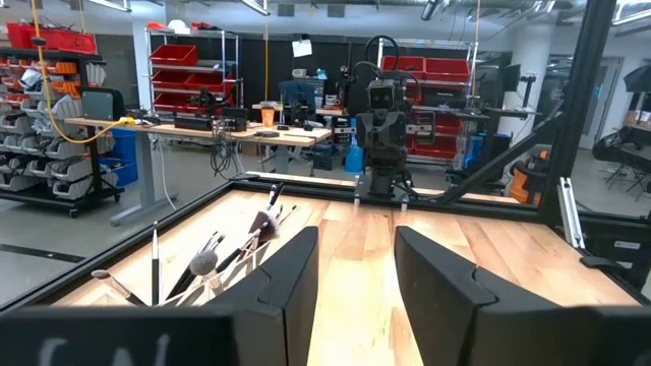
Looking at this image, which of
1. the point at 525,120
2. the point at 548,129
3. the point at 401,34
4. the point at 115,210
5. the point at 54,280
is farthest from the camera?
the point at 401,34

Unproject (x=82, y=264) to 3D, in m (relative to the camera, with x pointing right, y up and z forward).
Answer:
(-0.325, -0.105, 0.432)

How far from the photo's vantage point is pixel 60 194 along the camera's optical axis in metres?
2.536

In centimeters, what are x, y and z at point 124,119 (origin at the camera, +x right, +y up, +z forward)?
(-138.7, 45.2, 222.5)

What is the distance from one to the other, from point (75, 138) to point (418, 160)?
3410 mm

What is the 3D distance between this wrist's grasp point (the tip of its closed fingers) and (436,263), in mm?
37

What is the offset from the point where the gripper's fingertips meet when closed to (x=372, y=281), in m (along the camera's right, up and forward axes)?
(0.052, -0.115, 0.352)

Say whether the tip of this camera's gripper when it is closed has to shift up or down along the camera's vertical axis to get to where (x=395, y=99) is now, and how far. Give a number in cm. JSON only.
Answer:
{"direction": "up", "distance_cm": 17.5}

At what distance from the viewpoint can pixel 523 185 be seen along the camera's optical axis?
10.695 ft

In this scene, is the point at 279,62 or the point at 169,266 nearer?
the point at 169,266

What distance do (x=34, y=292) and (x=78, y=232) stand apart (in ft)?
8.097

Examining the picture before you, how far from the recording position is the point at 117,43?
4689 millimetres

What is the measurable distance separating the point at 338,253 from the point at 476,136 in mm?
3707

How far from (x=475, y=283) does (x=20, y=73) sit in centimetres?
327.2

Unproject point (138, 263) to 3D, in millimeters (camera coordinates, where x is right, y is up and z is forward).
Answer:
(-271, -112, 469)

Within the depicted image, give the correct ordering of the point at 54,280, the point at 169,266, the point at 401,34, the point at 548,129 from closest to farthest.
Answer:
the point at 54,280, the point at 169,266, the point at 548,129, the point at 401,34

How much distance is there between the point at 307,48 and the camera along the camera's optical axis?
179.03 inches

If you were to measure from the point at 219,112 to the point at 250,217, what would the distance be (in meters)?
2.115

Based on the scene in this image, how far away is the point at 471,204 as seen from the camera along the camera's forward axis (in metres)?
0.753

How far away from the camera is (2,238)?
2.196m

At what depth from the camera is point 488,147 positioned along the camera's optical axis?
12.049ft

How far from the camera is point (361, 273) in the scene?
0.478m

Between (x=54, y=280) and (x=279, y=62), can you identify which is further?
(x=279, y=62)

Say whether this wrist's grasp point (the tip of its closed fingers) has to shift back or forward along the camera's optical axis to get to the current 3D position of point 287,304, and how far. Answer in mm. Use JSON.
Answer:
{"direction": "back", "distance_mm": 48}

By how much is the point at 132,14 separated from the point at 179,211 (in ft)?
17.733

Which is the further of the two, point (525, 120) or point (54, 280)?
point (525, 120)

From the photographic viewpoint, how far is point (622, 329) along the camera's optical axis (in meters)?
0.035
